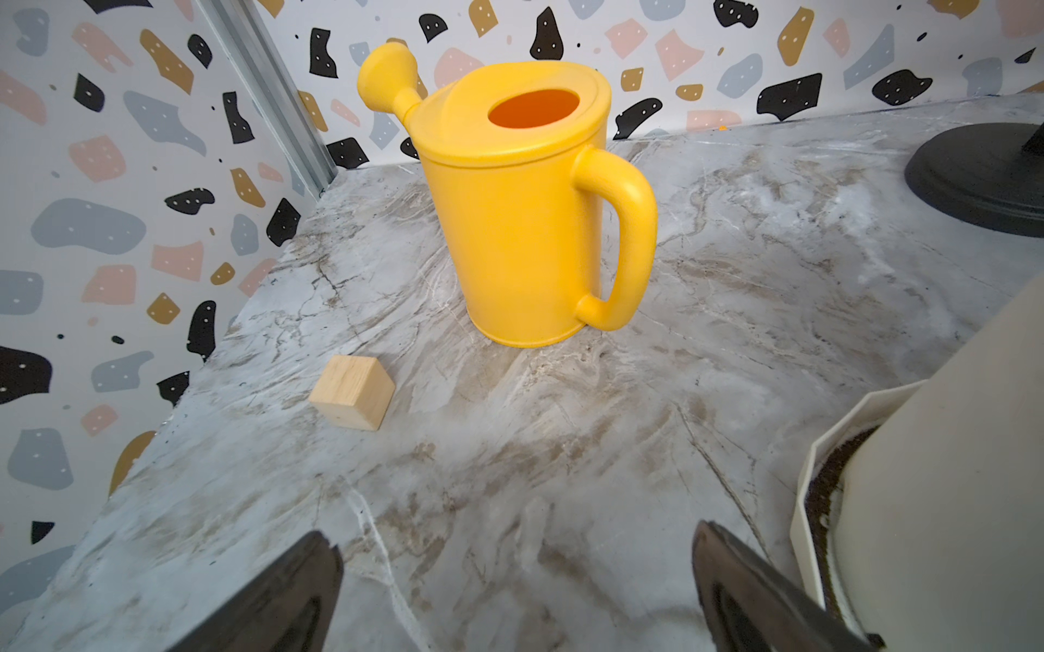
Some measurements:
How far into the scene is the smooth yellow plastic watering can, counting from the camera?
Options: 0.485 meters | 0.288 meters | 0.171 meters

0.171 meters

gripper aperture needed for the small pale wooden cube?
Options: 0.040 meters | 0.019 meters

0.040 meters

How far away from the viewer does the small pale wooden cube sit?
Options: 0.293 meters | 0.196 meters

0.196 meters

